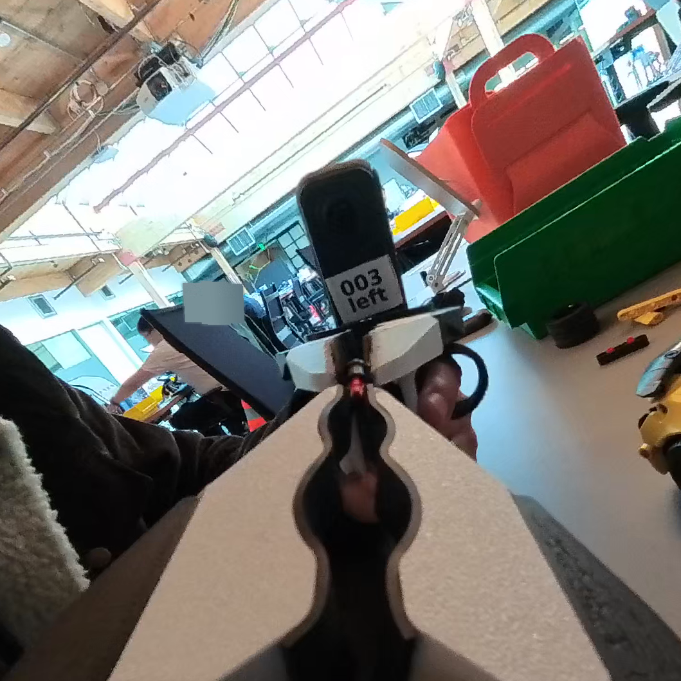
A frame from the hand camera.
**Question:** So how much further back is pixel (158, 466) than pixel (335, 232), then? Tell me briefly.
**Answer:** Roughly 13.1 centimeters farther from the camera.

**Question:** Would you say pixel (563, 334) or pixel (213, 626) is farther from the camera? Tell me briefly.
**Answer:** pixel (563, 334)

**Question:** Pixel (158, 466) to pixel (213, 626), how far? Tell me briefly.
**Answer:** Just about 39.7 centimeters.

